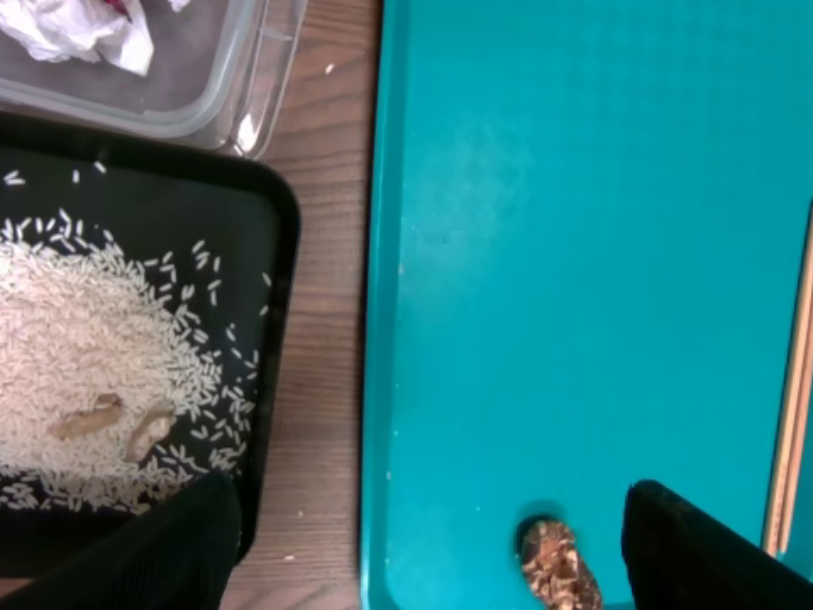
Is the black tray at pixel (173, 197) less than 20 in from where the fingers end? Reply YES or NO. YES.
